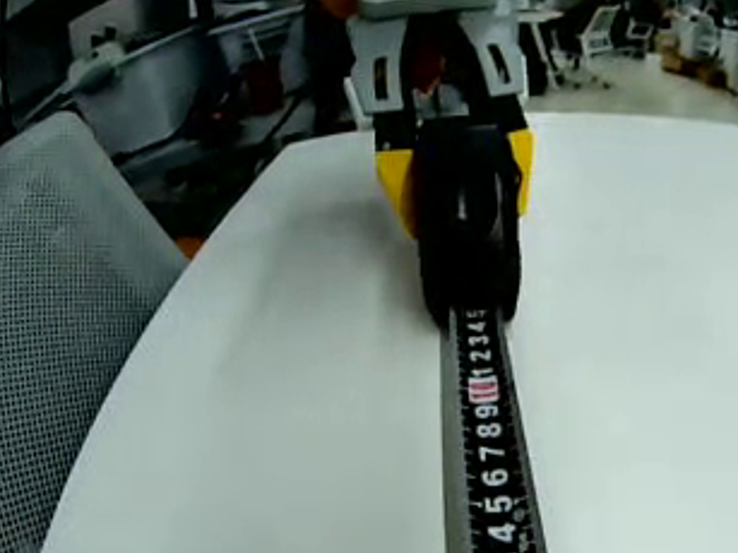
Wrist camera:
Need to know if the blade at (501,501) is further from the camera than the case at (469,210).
no

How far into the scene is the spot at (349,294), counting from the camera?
The distance from the camera to the spot at (349,294) is 10.7 in.

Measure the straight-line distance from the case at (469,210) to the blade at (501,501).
The blade at (501,501) lies at a distance from the case at (469,210) of about 4.7 in.

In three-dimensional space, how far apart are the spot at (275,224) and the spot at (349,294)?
As the crow flies, the spot at (275,224) to the spot at (349,294) is 5.5 in.

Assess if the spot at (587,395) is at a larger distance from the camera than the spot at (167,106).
no

